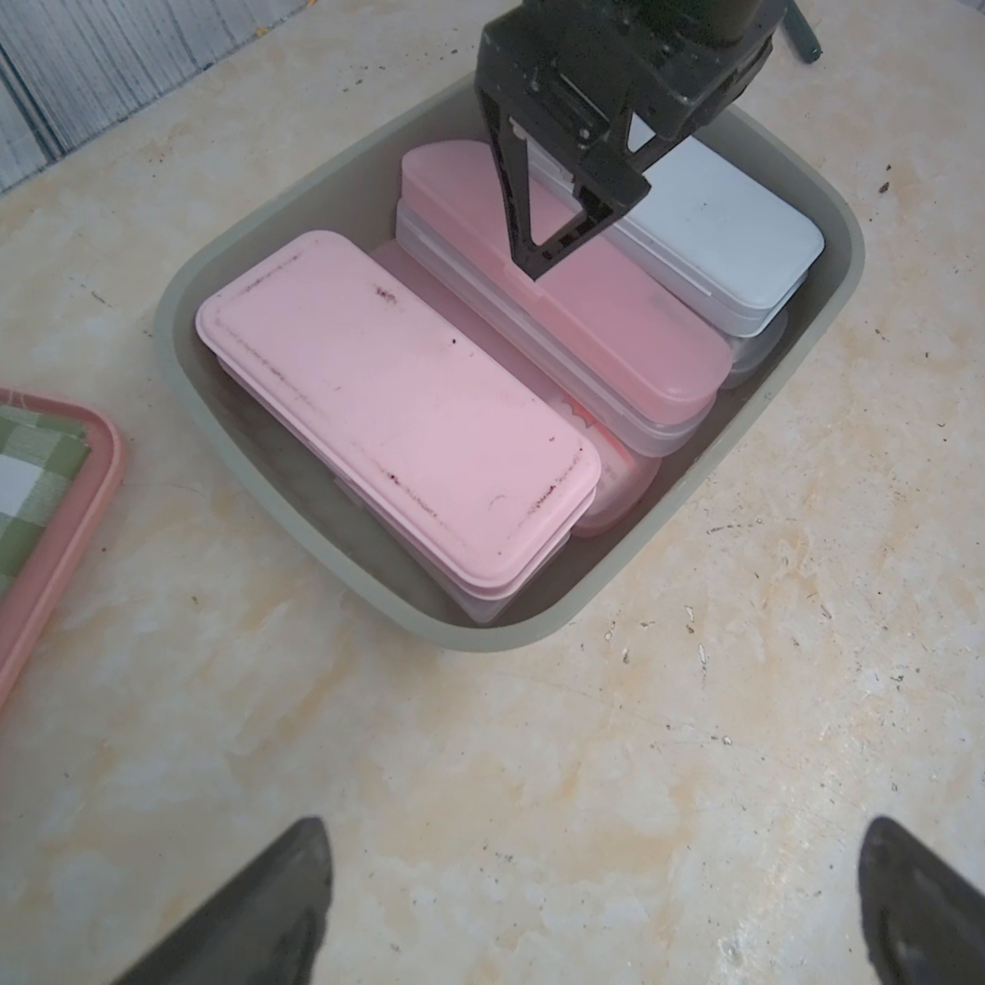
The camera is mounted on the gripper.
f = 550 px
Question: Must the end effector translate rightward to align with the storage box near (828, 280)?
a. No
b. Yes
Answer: b

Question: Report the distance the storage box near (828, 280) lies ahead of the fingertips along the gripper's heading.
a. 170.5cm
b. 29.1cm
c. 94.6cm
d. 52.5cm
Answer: b

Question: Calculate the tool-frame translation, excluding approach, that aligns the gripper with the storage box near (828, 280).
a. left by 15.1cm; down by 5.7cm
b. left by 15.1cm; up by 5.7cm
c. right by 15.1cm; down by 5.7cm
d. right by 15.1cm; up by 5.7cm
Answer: d

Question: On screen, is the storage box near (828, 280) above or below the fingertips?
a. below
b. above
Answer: b

